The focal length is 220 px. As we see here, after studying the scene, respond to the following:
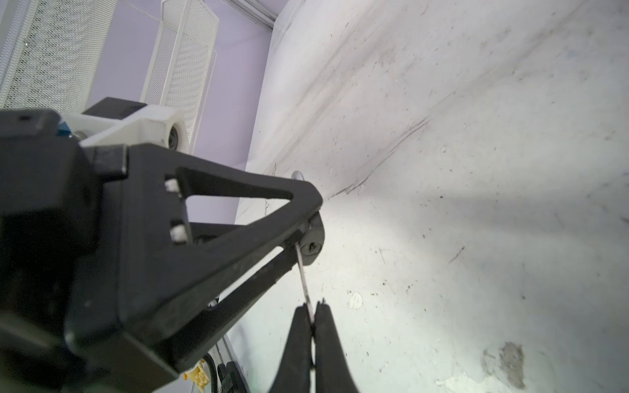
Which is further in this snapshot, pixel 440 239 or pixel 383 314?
pixel 383 314

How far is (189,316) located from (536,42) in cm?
20.8

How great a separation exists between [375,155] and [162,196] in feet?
0.573

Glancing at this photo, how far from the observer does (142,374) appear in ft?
0.226

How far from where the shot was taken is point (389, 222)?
0.589ft

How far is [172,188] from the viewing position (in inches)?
3.16

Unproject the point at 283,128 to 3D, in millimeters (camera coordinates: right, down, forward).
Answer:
(-50, -106, 403)

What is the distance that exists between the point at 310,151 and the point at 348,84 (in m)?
0.092

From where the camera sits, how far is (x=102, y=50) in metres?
0.403

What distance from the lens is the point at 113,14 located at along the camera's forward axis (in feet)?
1.375

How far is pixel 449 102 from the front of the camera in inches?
6.24

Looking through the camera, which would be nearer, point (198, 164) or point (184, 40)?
point (198, 164)

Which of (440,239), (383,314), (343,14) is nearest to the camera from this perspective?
(440,239)

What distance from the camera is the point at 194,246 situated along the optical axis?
6.7cm

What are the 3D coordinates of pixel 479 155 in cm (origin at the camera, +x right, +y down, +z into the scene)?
(10.5, -2.0, 13.7)

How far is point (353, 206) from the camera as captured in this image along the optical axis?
215 millimetres

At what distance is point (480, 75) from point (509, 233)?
0.097 m
